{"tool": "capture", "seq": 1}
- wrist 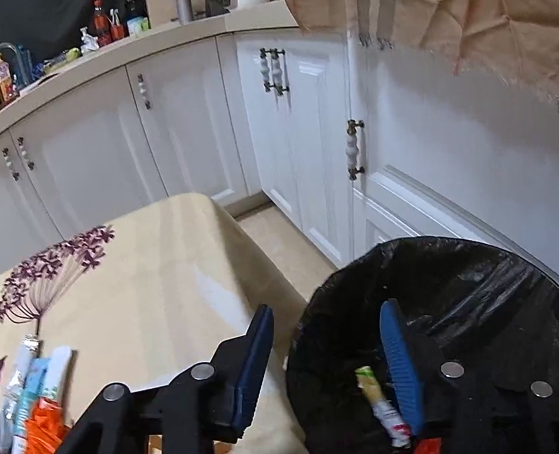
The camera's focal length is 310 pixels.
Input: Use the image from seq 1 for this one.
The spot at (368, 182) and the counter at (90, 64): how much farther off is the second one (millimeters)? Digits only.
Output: 130
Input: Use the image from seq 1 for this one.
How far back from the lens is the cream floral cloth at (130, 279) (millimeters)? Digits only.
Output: 209
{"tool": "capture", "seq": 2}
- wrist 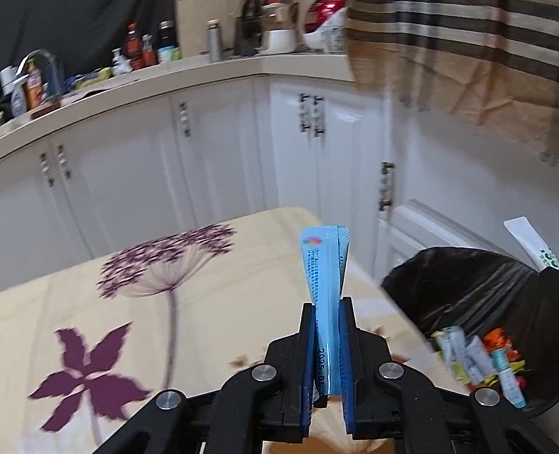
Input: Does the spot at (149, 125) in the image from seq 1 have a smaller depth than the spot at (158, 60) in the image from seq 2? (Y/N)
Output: Y
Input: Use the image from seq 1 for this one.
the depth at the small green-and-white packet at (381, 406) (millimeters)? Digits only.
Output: 254
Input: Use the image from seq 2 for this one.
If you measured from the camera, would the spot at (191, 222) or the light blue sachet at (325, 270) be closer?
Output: light blue sachet at (325, 270)
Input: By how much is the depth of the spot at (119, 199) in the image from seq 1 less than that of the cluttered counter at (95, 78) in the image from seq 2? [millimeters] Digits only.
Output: 180
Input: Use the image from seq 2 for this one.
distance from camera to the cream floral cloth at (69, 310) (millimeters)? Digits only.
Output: 272
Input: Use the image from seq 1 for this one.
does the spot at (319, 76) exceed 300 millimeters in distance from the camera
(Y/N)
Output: Y
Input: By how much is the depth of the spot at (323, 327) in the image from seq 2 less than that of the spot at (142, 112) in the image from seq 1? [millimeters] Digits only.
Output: 760
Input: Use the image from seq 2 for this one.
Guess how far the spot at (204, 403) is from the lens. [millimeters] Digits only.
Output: 71
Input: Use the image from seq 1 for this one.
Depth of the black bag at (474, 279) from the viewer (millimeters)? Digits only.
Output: 271
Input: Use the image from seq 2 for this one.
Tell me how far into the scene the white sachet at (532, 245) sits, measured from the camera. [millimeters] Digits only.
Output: 146
